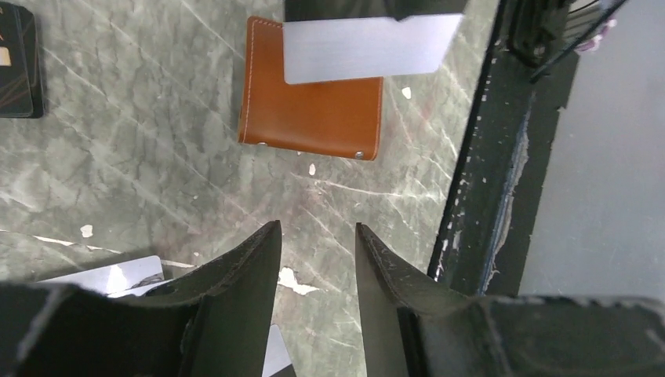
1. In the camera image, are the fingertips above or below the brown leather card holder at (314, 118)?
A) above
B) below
B)
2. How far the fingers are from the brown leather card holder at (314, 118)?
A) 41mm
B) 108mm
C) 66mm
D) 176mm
B)
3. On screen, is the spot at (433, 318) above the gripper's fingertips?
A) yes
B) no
B)
